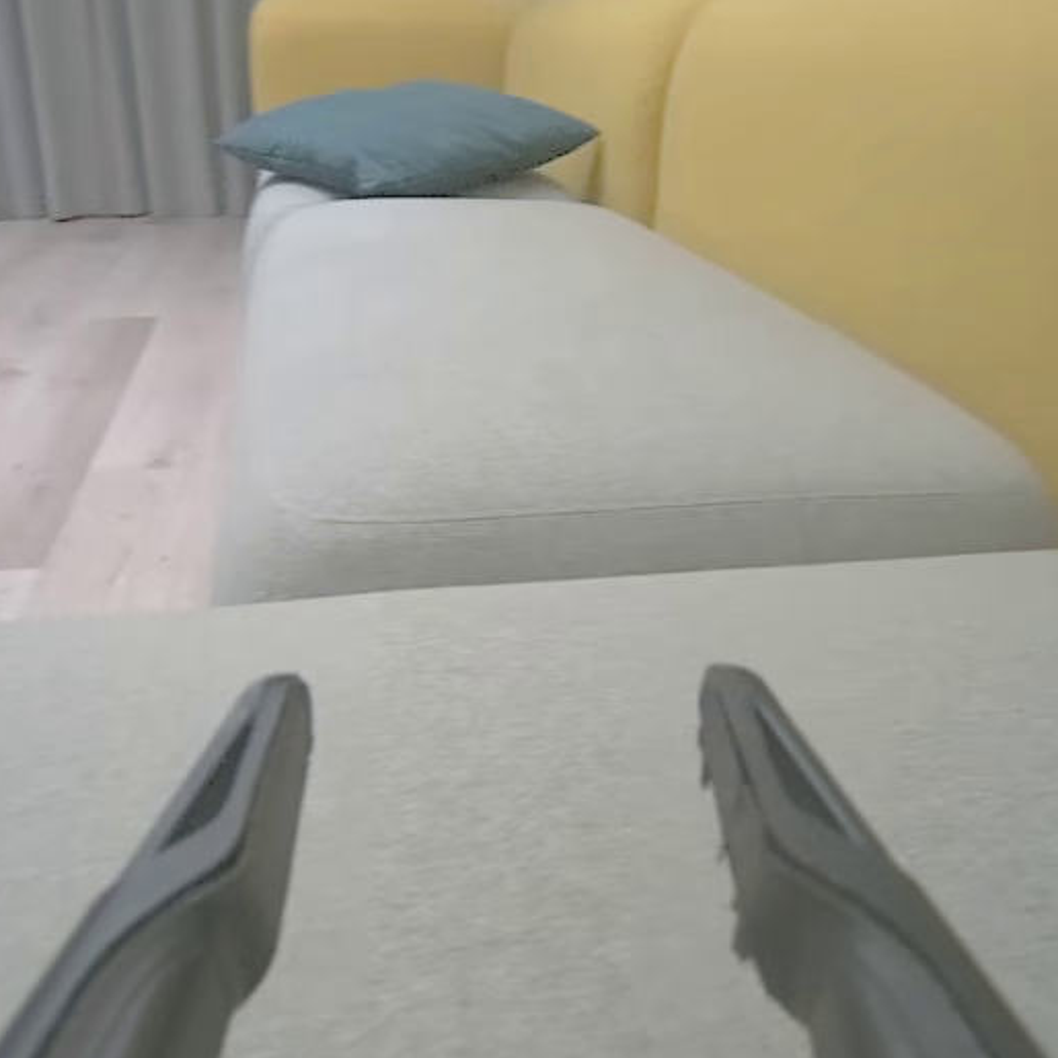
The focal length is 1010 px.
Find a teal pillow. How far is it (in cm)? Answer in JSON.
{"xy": [411, 136], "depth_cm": 155.8}
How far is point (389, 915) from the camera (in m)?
0.26
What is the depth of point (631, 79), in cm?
158.5
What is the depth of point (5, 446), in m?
1.55
